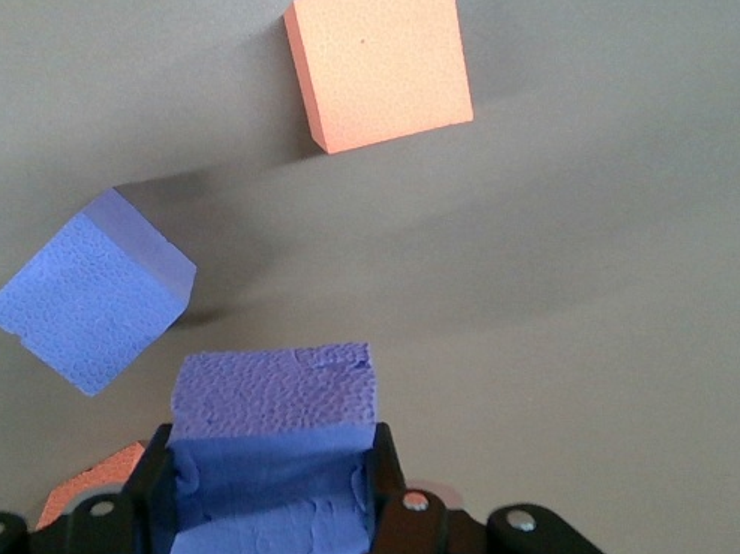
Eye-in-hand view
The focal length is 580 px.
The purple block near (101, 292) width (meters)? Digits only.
0.076
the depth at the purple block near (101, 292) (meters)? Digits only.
0.238
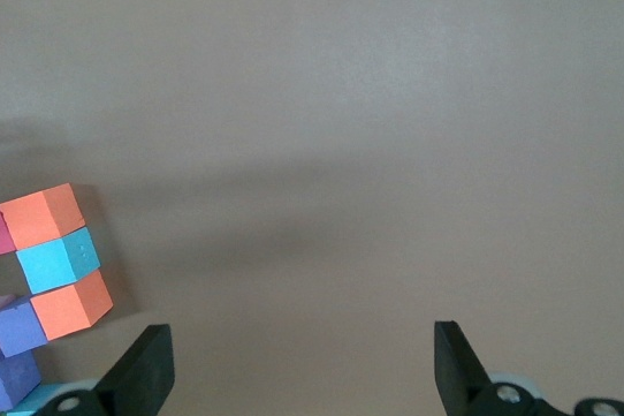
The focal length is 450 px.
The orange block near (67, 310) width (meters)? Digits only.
0.057
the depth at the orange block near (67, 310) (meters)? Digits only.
0.555
